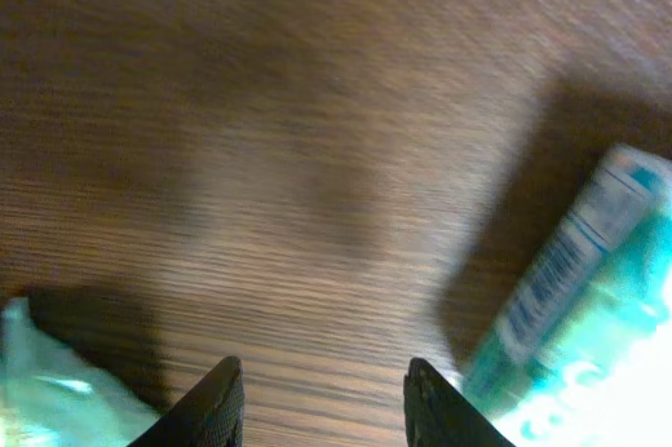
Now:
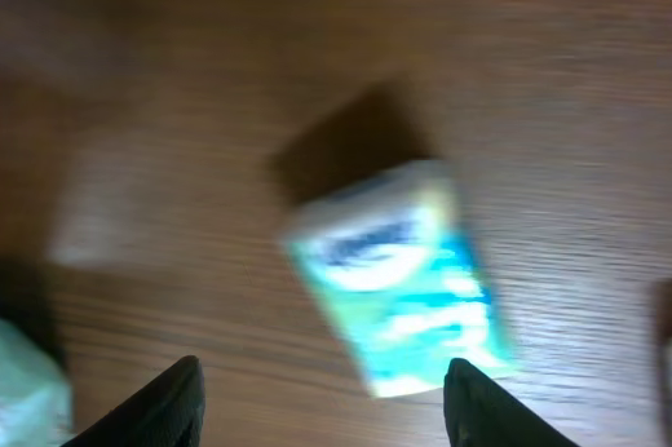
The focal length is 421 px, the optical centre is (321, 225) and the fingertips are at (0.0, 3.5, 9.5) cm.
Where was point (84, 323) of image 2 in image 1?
[202, 370]
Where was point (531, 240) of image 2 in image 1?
out of view
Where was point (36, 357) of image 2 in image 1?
[149, 422]
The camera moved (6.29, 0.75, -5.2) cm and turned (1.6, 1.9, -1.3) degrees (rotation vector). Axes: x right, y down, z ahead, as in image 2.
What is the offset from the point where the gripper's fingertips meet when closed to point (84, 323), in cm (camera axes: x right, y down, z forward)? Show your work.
Match in image 1: (202, 370)
Lens distortion: small
With the camera's turn undone = (202, 370) rotated by (-1.6, -1.9, 1.3) degrees = (182, 382)
Shift in x = 182 − 84 = 98 px
Pixels from centre = 182 − 321 = -139 px
Depth = (focal length × move right − pixels from centre × move ahead) ÷ shift = (421 × 6.29 − (-139) × (-5.2)) ÷ 98 = (2648.09 − 722.8) ÷ 98 = 1925.29 ÷ 98 = 19.6 cm
Right of the camera = (x − centre x) × depth ÷ focal length = (84 − 321) × 19.6 ÷ 421 = -11.0 cm
Down from the camera = (y − centre y) × depth ÷ focal length = (323 − 225) × 19.6 ÷ 421 = 4.6 cm
From the fingertips = (right, down, depth) − fingertips = (-11.0, 4.6, 19.6) − (0.0, 3.5, 9.5) = (-11.0, 1.1, 10.1) cm
Between the fingers? no
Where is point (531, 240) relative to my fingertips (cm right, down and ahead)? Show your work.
Match in image 1: out of view, so can't triangulate
Depth by eye ≈ 15.0 cm
Right of the camera = (x − centre x) × depth ÷ focal length = (531 − 321) × 15.0 ÷ 421 = 7.5 cm
Down from the camera = (y − centre y) × depth ÷ focal length = (240 − 225) × 15.0 ÷ 421 = 0.5 cm
From the fingertips = (right, down, depth) − fingertips = (7.5, 0.5, 15.0) − (0.0, 3.5, 9.5) = (7.5, -3.0, 5.5) cm
Between the fingers? no
